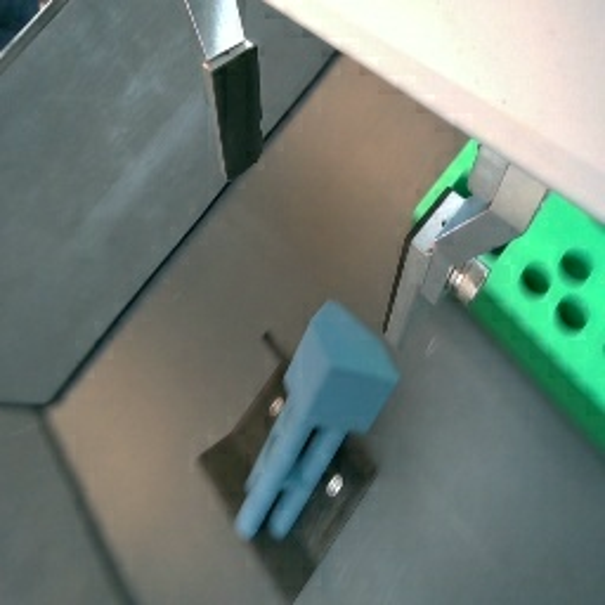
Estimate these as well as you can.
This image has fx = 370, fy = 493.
(1) farther from camera: the surface at column 443, row 90 or the surface at column 317, row 142? Answer in a sentence.
Solution: Of the pair the surface at column 443, row 90 and the surface at column 317, row 142, the one farther out is the surface at column 317, row 142.
(2) Distance from the surface at column 306, row 573 to the surface at column 317, row 142? Answer in a sentence.
Solution: Going straight from the surface at column 317, row 142 to the surface at column 306, row 573 covers 337 millimeters.
(3) How long would a straight line from the surface at column 232, row 100 to the surface at column 339, row 131 be? Answer in a sentence.
Solution: The distance separating the surface at column 232, row 100 and the surface at column 339, row 131 is roughly 313 millimeters.
(4) If I'm looking through this camera, how far away is the surface at column 339, row 131? Answer in a sentence.
Solution: The camera sees the surface at column 339, row 131 at a depth of 434 millimeters.
